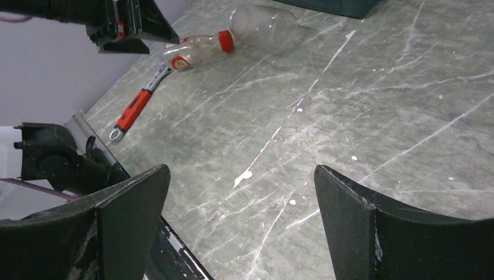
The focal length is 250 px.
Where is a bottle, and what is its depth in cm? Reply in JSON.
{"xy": [198, 48], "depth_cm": 52.1}
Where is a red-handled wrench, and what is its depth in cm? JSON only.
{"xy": [133, 111], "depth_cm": 53.9}
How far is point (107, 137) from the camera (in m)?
0.553
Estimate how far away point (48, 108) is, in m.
0.612
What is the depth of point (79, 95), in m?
0.645
